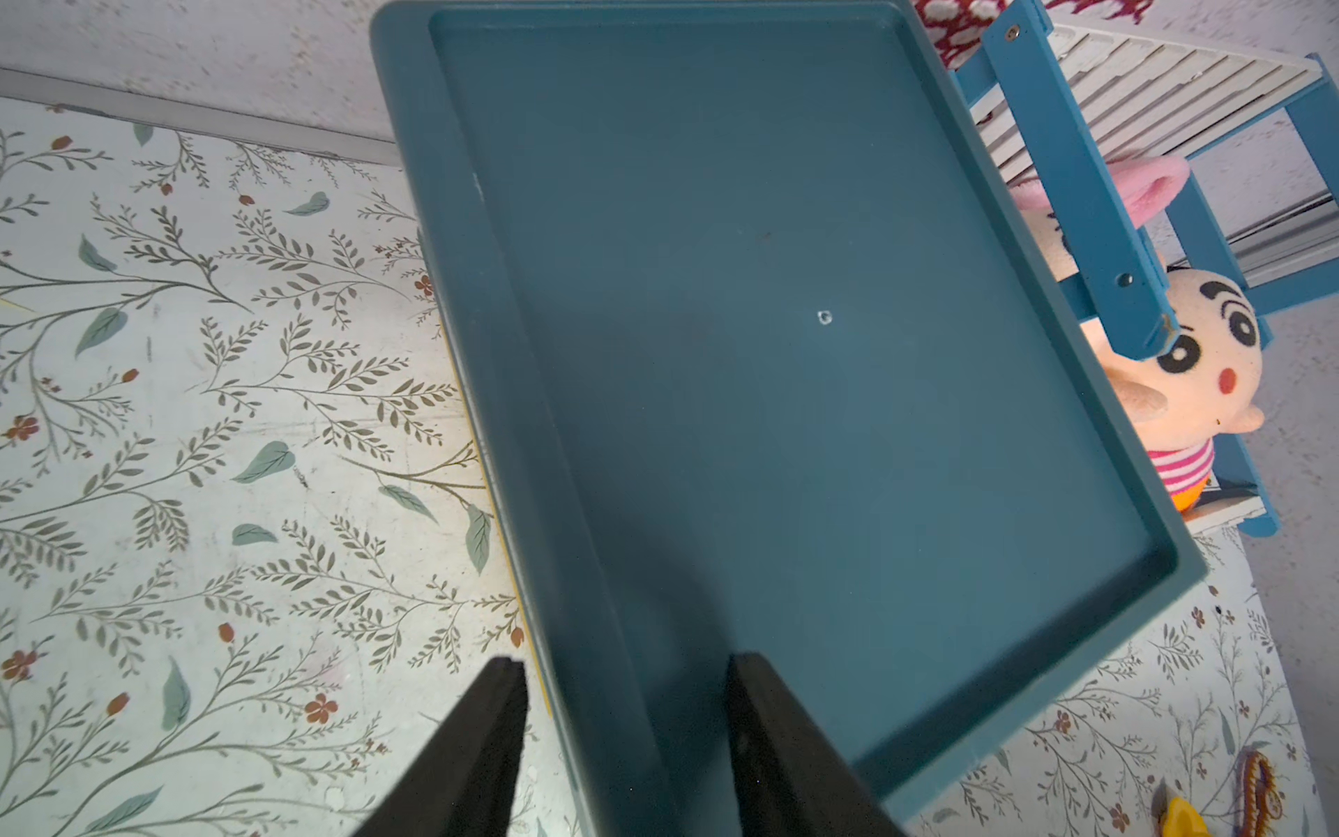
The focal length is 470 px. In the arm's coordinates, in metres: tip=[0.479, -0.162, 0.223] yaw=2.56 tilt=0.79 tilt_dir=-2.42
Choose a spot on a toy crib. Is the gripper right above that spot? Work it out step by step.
Toy crib: pixel (1081, 68)
Going straight down, the gripper lands at: (637, 680)
Gap right in the image ≈ 0.252 m
Gap up in the image ≈ 0.257 m
Image right, in the arm's axes = (cos(yaw), sin(yaw)) = (cos(2.56), sin(2.56)) = (-0.836, 0.549)
Image up, in the arm's axes = (-sin(yaw), cos(yaw)) = (-0.549, -0.836)
Move = gap right * image right + gap up * image up = 0.252 * (-0.836, 0.549) + 0.257 * (-0.549, -0.836) = (-0.352, -0.077) m
Goal = tip + move = (0.479, -0.162) + (-0.352, -0.077) = (0.127, -0.239) m
Distance to move = sqrt((-0.352)^2 + (-0.077)^2) = 0.360 m
Lined up (within 0.02 m)? 0.360 >= 0.02, so no
